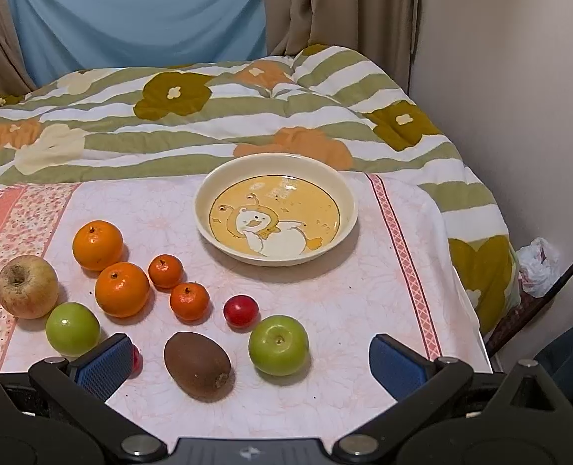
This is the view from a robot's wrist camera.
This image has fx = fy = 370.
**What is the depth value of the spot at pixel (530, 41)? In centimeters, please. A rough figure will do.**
~74 centimeters.

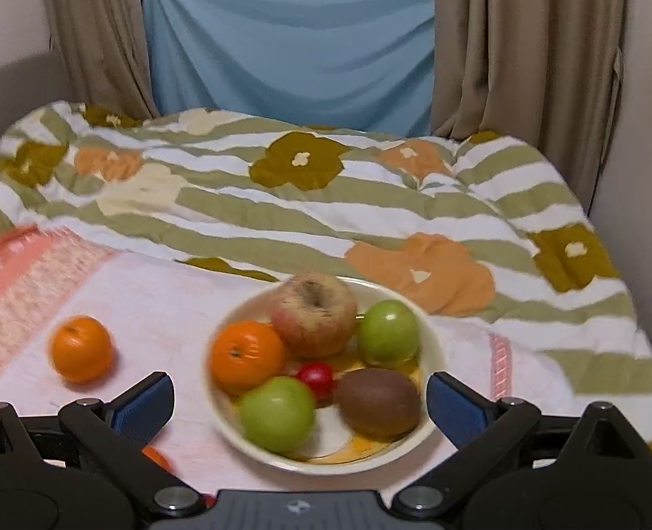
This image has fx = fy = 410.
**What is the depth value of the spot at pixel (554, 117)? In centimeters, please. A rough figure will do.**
~116 centimeters.

